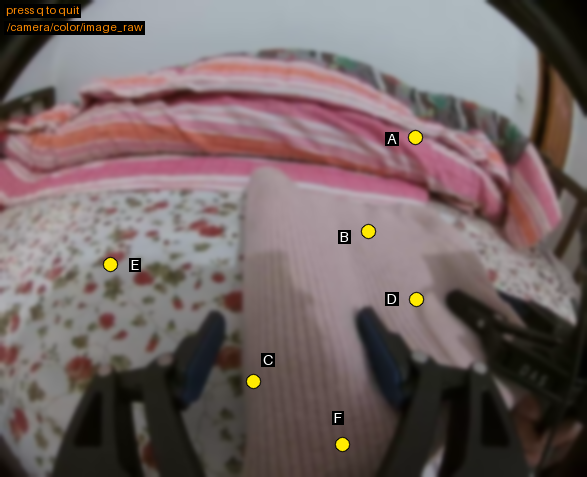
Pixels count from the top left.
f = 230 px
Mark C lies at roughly 0.084 metres from the camera.
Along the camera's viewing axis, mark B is 0.190 metres out.
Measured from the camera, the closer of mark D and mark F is mark F.
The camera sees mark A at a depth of 0.341 metres.
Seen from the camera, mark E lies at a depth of 0.151 metres.
